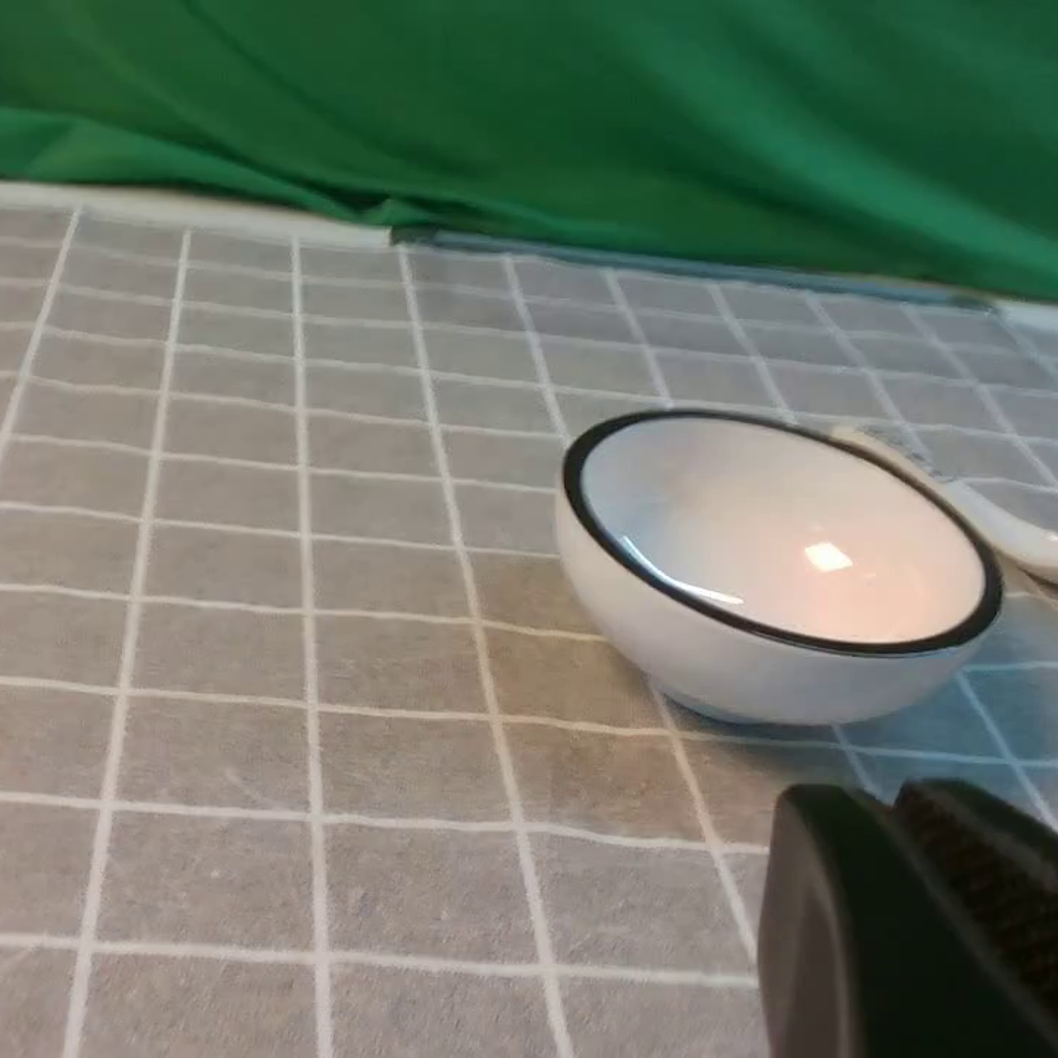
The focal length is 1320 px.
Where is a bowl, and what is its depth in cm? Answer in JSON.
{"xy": [779, 575], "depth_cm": 38.4}
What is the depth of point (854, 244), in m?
0.64
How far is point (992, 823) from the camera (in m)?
0.10
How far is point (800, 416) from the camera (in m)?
0.52
